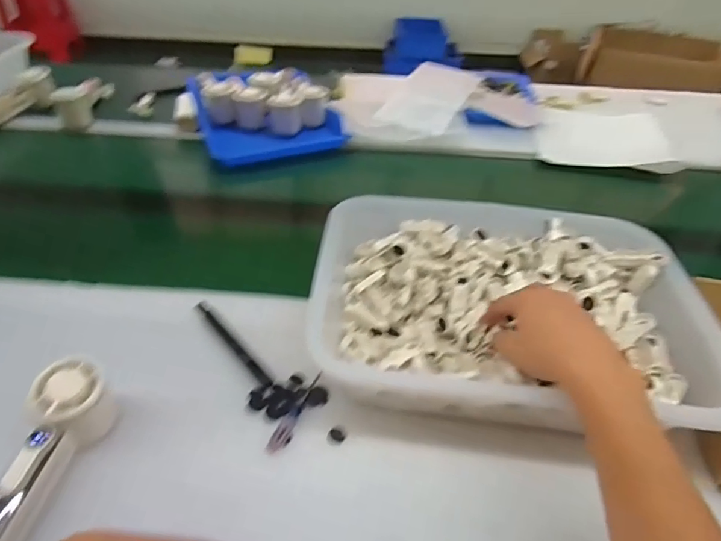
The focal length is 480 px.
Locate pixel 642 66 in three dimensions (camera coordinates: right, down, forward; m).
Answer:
(1.302, -0.950, 2.368)

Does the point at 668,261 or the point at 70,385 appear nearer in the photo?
the point at 70,385

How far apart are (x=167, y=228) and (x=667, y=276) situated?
83.1 centimetres

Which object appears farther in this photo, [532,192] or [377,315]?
[532,192]

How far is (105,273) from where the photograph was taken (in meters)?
0.849

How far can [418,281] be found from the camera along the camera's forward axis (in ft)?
1.694

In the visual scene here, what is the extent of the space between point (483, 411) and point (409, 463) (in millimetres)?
79

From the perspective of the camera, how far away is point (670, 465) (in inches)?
12.26

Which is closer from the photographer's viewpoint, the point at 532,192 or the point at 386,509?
the point at 386,509

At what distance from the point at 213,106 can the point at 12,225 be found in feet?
1.265

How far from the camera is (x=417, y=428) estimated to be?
1.443ft

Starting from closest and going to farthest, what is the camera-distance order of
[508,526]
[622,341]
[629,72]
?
1. [508,526]
2. [622,341]
3. [629,72]

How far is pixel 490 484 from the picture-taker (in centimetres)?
42.5

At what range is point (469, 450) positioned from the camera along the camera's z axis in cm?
43.4

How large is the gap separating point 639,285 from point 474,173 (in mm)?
717

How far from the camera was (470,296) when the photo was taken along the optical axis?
0.497m

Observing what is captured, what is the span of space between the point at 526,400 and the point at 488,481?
78 millimetres

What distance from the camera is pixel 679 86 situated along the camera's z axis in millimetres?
2281

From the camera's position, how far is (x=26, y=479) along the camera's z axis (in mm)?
326

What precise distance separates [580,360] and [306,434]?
23.0cm

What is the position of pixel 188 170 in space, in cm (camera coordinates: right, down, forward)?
(-35.8, -20.7, 96.8)

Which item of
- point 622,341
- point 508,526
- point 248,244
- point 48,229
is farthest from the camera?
point 248,244

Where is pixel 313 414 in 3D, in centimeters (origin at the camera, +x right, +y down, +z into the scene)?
(-4.4, 13.2, 43.9)
